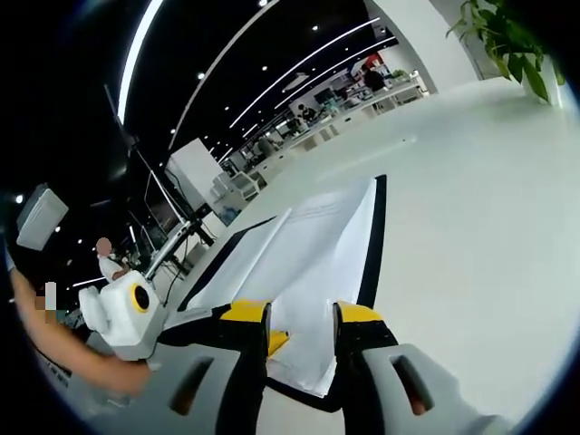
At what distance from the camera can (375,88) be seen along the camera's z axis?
3300 mm

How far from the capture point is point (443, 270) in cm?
11.3

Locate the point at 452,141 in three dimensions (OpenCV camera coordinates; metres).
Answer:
(0.267, -0.139, 0.229)

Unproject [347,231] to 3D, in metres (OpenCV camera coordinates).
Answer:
(0.059, 0.012, 0.225)

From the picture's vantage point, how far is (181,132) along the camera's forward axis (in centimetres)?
366.6

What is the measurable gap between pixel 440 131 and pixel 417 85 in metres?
2.14

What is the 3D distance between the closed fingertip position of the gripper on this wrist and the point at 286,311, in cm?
5.4

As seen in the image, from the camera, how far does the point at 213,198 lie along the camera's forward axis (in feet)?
13.86

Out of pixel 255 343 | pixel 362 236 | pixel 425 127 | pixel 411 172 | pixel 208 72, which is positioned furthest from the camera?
pixel 208 72

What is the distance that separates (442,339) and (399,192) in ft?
0.65

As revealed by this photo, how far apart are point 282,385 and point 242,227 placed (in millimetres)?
535

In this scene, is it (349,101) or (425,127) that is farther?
(349,101)

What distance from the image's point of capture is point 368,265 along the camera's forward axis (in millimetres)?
172

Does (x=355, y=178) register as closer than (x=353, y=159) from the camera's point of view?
Yes

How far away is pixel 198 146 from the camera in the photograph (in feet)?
13.96

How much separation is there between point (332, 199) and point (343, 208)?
0.05m

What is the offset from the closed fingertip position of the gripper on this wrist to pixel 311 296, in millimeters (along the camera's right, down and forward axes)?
(8, 9, 44)

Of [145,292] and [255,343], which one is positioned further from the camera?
[145,292]

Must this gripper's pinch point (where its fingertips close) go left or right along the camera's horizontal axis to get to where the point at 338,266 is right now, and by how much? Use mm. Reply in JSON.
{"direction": "right", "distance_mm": 36}

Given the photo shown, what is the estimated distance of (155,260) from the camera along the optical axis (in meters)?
0.52

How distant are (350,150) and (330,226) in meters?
0.39

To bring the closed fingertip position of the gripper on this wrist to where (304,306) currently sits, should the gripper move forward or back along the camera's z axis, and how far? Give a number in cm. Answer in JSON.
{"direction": "forward", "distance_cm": 3.9}

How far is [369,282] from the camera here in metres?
0.16

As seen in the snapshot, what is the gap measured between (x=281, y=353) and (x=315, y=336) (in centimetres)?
3.3

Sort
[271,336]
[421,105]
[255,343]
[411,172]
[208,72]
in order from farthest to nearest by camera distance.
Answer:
[208,72] > [421,105] > [411,172] > [271,336] > [255,343]

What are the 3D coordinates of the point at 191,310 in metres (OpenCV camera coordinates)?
(-0.121, 0.100, 0.176)

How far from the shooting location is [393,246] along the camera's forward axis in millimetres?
170
